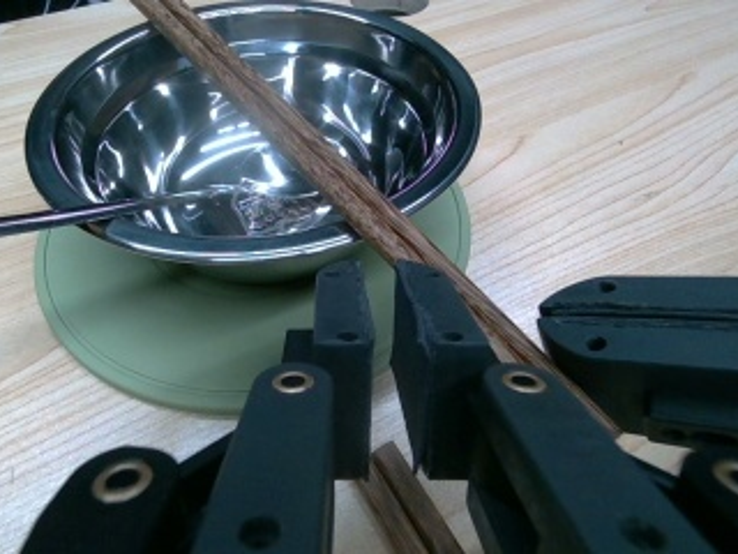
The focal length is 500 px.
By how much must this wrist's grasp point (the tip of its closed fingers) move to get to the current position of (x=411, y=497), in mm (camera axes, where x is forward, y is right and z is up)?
(15, 11, -49)

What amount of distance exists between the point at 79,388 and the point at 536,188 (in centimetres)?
18.5

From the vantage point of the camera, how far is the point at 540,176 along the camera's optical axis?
0.714 ft

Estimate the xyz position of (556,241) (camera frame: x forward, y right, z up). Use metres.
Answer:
(0.194, 0.070, 0.013)

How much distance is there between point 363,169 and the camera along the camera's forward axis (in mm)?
191

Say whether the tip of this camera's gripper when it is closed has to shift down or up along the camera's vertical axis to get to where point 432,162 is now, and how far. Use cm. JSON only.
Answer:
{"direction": "up", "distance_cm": 4.0}

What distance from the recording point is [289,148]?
0.122 meters

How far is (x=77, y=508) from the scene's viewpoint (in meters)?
0.049

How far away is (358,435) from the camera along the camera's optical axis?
75mm

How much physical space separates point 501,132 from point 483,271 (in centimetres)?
8.6

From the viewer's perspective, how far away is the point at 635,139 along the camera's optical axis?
0.238m

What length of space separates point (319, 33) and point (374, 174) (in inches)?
2.45

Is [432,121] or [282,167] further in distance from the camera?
[282,167]

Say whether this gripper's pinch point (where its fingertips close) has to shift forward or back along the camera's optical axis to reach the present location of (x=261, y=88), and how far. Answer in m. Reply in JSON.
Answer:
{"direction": "forward", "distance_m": 0.024}

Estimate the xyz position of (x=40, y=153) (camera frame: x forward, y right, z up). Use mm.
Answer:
(133, -93, 35)

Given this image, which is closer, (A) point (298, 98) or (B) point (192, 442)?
(B) point (192, 442)

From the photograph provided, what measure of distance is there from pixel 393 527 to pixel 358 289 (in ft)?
0.224

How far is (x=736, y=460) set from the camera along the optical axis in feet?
0.185

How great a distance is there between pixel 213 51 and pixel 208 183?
51mm

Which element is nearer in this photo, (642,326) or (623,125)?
(642,326)

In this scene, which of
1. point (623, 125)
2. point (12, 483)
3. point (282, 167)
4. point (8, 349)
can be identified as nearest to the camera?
point (12, 483)

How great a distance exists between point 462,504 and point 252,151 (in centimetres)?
14.4

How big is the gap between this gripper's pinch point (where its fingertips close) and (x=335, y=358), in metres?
0.042

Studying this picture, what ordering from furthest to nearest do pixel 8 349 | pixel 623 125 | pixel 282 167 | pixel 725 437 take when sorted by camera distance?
1. pixel 623 125
2. pixel 282 167
3. pixel 8 349
4. pixel 725 437

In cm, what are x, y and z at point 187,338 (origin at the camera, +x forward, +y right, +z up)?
(15.3, -5.7, -1.9)

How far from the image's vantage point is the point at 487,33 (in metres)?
0.297

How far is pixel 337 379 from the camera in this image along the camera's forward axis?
7.3 cm
